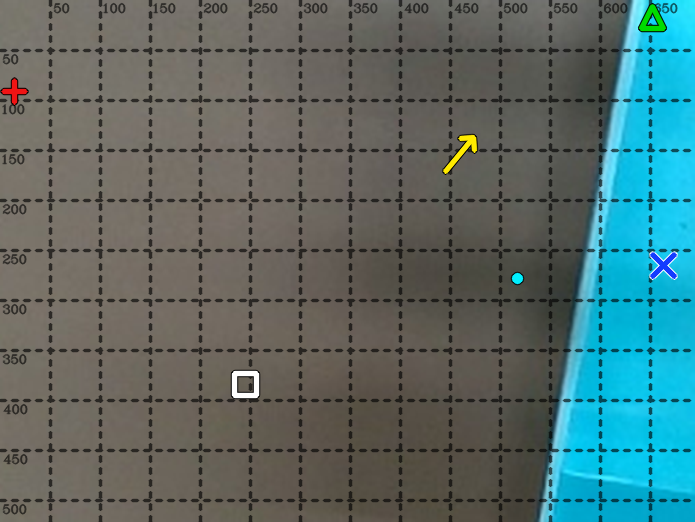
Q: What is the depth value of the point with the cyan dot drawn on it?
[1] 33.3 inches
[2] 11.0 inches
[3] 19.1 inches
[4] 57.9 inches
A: [3]
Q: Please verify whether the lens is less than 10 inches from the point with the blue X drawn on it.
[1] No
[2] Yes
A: [1]
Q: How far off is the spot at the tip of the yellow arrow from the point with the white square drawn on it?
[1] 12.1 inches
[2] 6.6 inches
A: [2]
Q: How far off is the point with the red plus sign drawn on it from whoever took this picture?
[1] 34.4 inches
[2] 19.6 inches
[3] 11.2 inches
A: [2]
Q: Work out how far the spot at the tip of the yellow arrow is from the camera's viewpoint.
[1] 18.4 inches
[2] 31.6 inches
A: [1]
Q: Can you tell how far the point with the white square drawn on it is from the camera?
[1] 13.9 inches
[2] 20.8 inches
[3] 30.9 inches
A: [2]
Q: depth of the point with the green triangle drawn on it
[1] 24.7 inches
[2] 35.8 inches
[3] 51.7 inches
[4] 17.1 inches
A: [4]
